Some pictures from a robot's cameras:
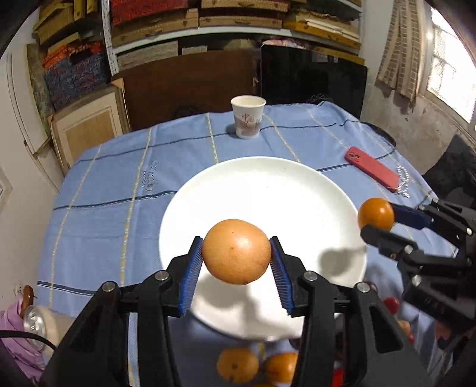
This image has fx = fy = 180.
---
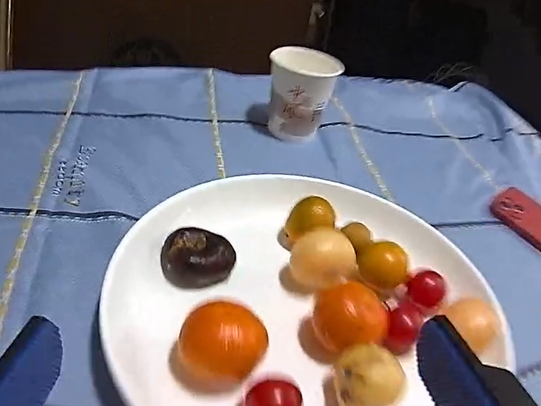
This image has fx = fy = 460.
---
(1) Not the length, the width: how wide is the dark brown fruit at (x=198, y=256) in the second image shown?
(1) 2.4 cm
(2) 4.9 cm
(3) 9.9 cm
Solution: (2) 4.9 cm
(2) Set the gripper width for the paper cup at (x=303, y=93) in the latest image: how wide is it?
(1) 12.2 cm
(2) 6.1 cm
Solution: (2) 6.1 cm
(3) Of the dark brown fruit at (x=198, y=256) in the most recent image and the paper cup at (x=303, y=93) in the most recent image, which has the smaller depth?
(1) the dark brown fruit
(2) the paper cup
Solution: (1) the dark brown fruit
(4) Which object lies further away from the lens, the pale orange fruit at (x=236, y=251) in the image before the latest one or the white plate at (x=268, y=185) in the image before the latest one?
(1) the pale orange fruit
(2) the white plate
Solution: (2) the white plate
